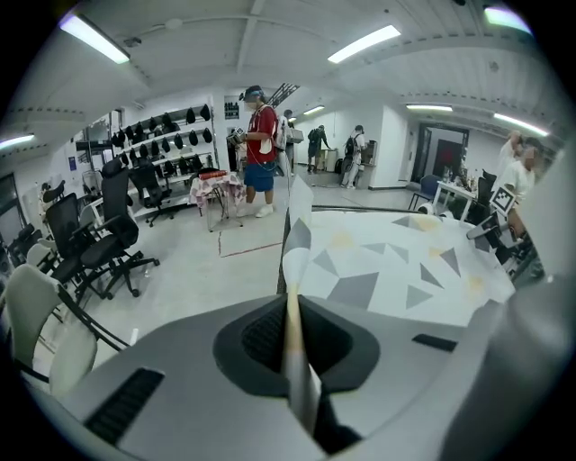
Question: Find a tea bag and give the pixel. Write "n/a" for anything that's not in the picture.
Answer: n/a

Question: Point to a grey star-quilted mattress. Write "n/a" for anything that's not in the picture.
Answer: n/a

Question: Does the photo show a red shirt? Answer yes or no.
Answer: Yes.

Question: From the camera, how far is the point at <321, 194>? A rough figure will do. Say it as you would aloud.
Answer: Three hundred centimetres.

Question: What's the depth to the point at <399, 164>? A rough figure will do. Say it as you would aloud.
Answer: Three hundred forty-two centimetres.

